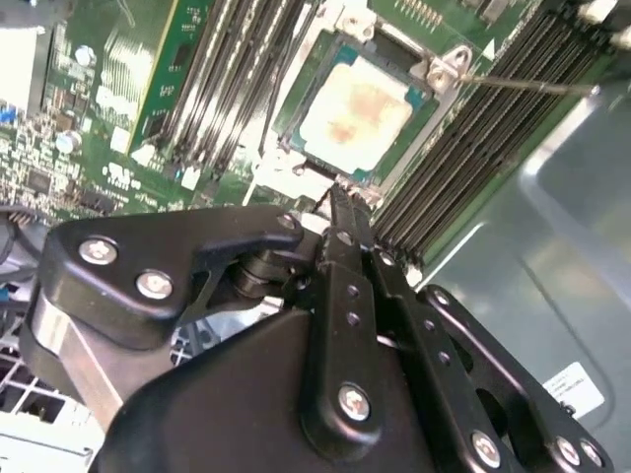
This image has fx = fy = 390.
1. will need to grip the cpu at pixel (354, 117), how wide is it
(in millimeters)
43
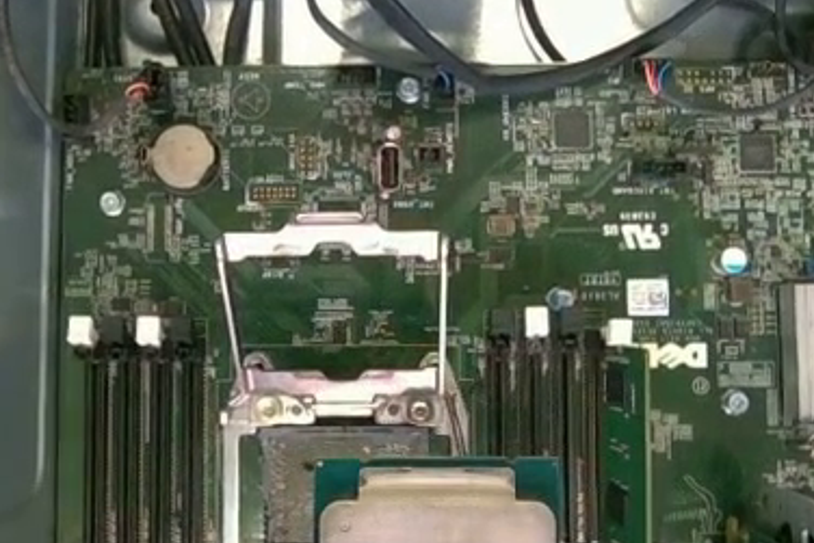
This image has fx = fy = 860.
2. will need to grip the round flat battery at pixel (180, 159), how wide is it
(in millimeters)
22
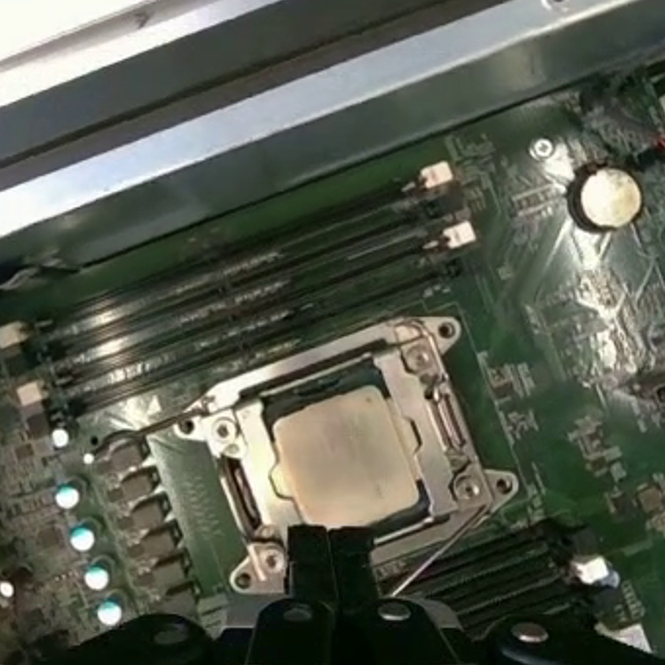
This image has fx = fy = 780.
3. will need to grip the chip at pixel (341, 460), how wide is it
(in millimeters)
45
